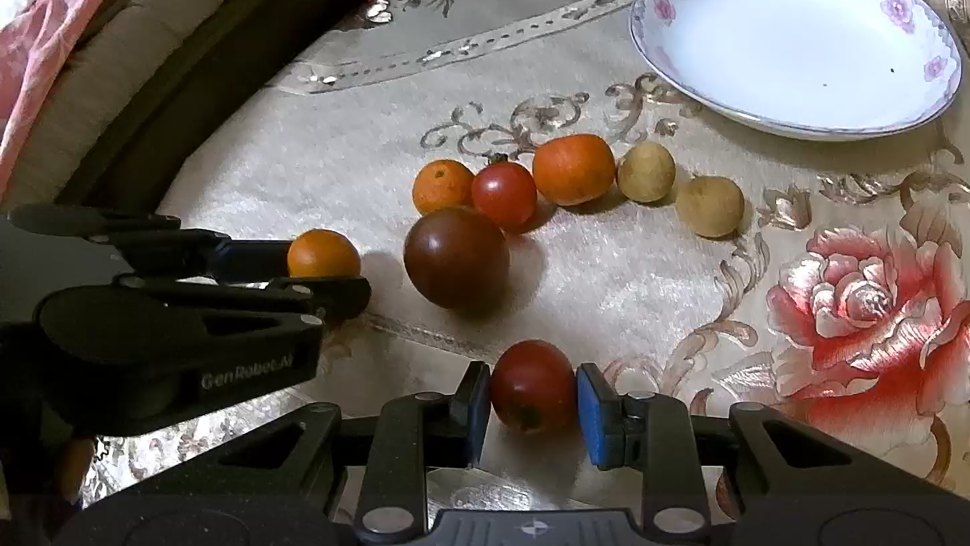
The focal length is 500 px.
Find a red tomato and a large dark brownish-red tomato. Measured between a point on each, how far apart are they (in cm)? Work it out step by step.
Red tomato: at (503, 191), depth ≈ 20.2 cm
Large dark brownish-red tomato: at (454, 249), depth ≈ 17.4 cm
Difference across the image ≈ 2.8 cm
Depth difference = 20.2 - 17.4 = 2.8 cm
Distance = √(difference across the image² + depth difference²) = √(2.8² + 2.8²) = 4.0 cm
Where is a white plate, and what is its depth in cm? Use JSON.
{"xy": [796, 43], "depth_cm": 22.6}
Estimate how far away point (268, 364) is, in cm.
11.4
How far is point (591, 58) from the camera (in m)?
0.269
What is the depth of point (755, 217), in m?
0.188
